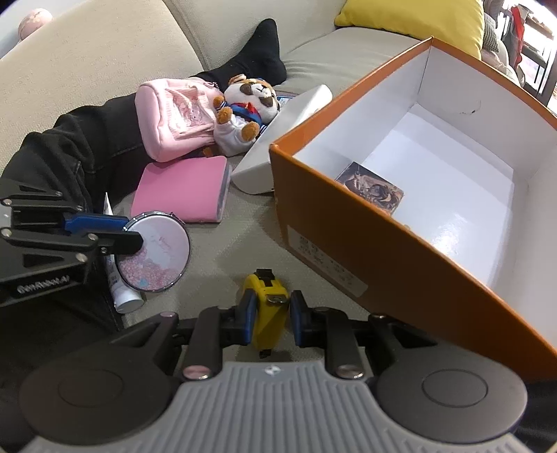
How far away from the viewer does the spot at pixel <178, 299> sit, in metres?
Depth: 0.209 m.
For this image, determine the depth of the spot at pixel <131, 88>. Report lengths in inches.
About 11.8 in from the camera.
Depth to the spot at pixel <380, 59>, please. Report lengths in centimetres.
39.0 cm.
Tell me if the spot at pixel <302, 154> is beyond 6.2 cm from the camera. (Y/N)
Y.
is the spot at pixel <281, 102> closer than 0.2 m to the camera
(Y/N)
N.
